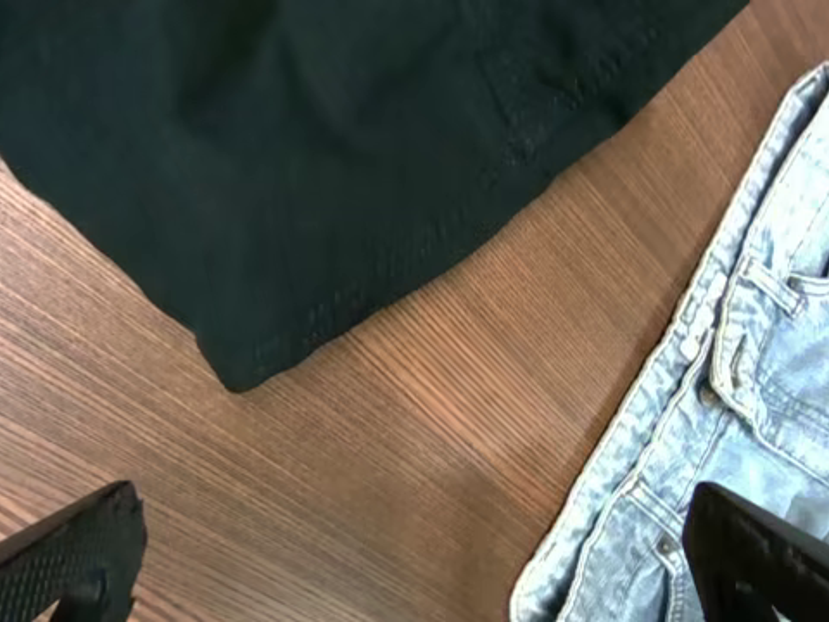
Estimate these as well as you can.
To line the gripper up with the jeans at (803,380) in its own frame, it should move 22.9 centimeters right and 11.0 centimeters down.
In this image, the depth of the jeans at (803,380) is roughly 33.1 centimeters.
